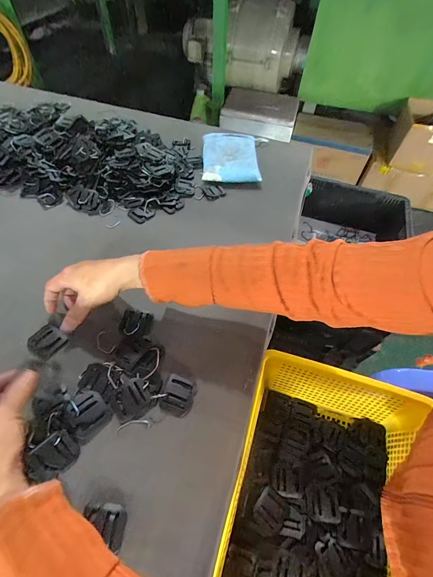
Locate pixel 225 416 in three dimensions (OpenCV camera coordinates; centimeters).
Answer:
(1.0, 15.2, 33.9)

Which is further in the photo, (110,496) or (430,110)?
(430,110)

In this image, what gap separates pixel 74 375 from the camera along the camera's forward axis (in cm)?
35.1

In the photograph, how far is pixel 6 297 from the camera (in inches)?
16.55

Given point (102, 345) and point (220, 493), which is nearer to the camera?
point (220, 493)

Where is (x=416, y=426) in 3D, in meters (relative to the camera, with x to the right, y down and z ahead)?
(0.269, 0.186, 0.385)

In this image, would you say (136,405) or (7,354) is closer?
(136,405)

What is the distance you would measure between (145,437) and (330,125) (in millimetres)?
1951

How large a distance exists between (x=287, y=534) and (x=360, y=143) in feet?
6.758

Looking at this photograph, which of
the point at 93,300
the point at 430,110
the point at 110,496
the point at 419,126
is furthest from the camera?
the point at 430,110

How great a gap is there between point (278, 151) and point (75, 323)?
609mm

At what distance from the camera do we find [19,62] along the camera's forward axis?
161.7 cm

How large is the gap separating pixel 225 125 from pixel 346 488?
173.8cm

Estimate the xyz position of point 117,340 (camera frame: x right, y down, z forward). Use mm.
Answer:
(-131, 68, 377)

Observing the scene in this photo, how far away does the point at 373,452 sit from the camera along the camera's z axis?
415mm

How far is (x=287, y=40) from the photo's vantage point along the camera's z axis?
1.571m

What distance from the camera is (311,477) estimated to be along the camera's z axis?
1.291ft

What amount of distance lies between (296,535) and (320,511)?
4.2 centimetres

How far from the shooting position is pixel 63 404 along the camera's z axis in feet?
1.062

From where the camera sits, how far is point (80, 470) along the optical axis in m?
0.295

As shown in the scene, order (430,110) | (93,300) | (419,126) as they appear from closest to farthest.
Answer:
(93,300) < (419,126) < (430,110)

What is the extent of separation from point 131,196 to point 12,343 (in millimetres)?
314

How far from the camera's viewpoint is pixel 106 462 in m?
0.303
